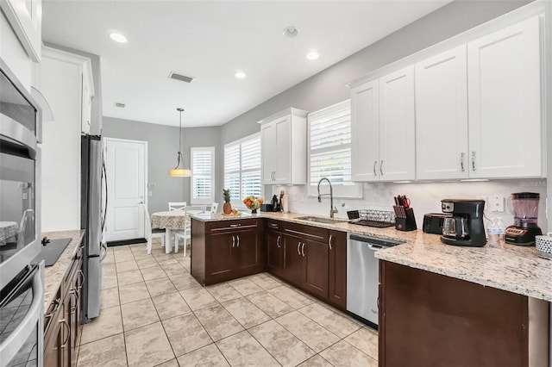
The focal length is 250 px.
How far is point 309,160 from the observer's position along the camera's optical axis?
3873 mm

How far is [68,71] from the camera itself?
2.60 meters

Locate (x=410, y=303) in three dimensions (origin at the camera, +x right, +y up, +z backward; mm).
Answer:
(776, -696, -1458)

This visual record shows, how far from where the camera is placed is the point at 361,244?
7.75 feet

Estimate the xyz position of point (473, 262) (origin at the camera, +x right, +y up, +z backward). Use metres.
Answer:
(1.09, -0.44, -1.39)

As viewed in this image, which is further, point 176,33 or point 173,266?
point 173,266

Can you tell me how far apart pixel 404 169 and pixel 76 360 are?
3.12m

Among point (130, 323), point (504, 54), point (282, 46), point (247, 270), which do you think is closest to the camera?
point (504, 54)

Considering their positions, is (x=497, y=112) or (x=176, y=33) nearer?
(x=497, y=112)

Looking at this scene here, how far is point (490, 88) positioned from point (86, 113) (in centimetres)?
387

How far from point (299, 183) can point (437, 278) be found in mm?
2626

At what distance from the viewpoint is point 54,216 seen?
2.50 metres

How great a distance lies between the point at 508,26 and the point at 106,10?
3390 mm

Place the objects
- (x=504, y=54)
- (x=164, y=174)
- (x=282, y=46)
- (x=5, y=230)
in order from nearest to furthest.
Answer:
(x=5, y=230), (x=504, y=54), (x=282, y=46), (x=164, y=174)

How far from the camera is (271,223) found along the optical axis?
3695mm

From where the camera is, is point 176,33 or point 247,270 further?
point 247,270

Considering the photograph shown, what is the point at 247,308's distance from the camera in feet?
8.96

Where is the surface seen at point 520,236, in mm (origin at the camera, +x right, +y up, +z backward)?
(1681, -365, -1733)

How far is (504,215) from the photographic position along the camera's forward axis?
2.04 metres

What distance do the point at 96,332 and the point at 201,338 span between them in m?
0.99

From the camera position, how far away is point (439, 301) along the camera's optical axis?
1349mm

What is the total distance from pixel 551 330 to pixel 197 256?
3351mm

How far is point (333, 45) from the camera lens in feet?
10.0
